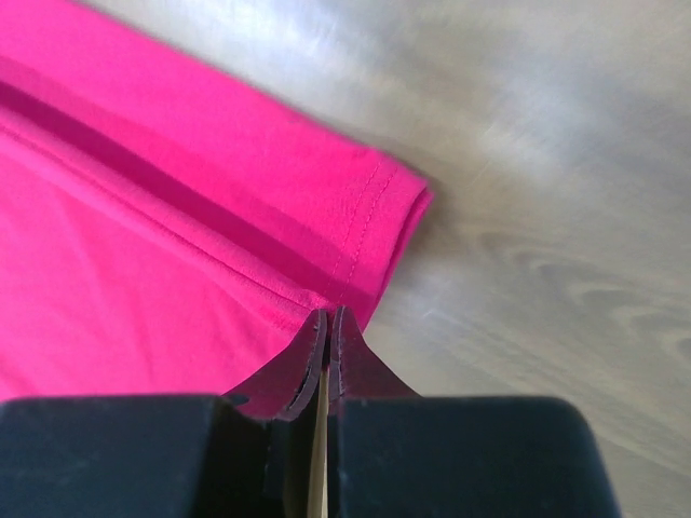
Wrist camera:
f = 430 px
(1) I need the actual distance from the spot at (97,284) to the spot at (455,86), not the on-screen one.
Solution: ~8 in
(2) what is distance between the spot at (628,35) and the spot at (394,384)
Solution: ~6 in
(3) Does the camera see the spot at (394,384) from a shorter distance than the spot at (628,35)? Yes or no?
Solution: yes
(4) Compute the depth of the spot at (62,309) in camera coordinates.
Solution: ~10 in
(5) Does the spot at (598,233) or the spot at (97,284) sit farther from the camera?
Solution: the spot at (97,284)
